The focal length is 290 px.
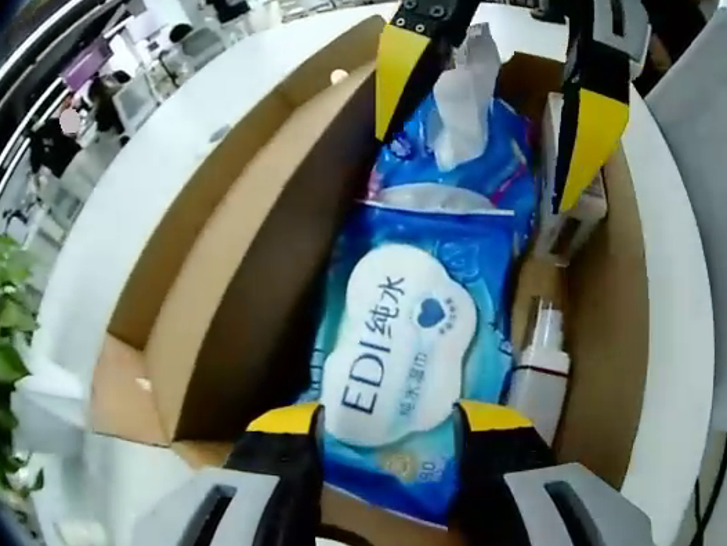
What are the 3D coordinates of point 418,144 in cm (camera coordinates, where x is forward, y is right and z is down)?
(15.5, 3.0, -7.4)

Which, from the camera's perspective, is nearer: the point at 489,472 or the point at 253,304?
the point at 489,472

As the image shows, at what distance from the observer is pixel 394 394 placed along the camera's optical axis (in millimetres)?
130

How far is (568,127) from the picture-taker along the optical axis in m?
0.074

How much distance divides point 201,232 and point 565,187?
0.826ft

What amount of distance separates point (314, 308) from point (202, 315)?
6.4 cm

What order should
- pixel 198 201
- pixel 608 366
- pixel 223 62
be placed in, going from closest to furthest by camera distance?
pixel 608 366 → pixel 198 201 → pixel 223 62

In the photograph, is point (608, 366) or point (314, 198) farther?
point (314, 198)

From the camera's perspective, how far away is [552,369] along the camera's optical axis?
11.3 centimetres

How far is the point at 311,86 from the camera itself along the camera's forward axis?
0.255 meters

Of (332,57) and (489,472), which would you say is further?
(332,57)

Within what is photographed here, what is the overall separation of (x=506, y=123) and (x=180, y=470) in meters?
0.349

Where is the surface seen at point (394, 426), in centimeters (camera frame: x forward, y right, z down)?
(12.3, 1.3, 7.2)

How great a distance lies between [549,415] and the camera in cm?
10.4

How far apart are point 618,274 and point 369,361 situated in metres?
0.125

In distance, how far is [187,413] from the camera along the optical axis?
92 mm

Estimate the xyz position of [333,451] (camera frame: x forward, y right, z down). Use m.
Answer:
(0.120, -0.016, 0.084)

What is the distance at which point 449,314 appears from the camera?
14.0 cm

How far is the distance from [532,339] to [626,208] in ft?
0.269

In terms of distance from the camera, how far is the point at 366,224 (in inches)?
6.78

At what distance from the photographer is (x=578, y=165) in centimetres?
7.5

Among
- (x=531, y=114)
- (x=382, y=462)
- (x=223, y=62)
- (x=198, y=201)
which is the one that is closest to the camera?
(x=382, y=462)

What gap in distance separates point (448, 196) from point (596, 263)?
8.9cm
